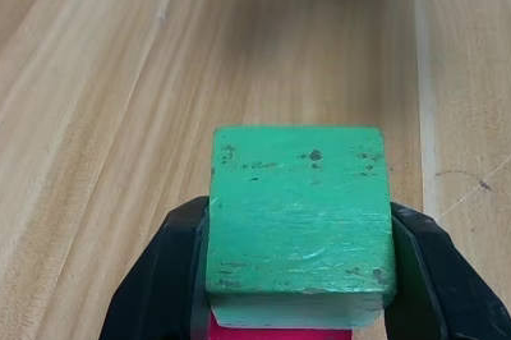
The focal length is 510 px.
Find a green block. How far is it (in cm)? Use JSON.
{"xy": [300, 238], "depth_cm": 10.5}
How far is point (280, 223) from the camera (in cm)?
10.7
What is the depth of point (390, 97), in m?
0.239
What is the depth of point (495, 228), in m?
0.194
